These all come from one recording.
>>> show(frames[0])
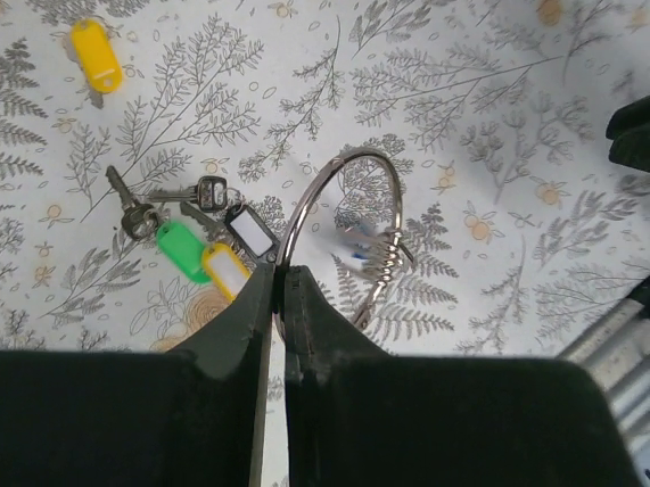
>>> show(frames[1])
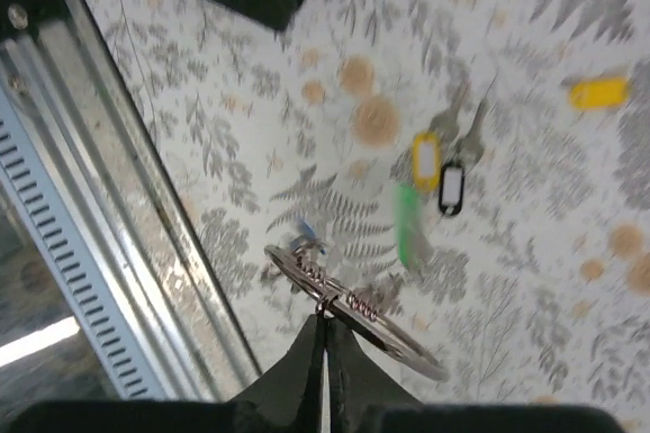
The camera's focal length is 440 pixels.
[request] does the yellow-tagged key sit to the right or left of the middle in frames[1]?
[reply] Right
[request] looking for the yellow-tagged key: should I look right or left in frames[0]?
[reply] Left
